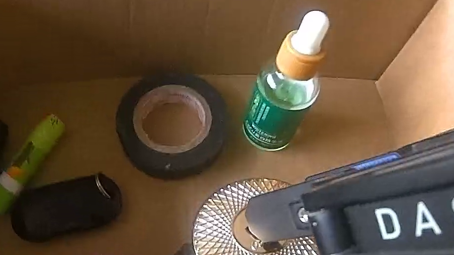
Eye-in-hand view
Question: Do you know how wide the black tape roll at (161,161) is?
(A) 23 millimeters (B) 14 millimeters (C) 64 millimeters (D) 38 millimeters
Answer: (C) 64 millimeters

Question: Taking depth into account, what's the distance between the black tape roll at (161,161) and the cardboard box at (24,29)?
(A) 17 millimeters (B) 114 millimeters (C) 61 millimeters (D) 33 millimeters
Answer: (B) 114 millimeters

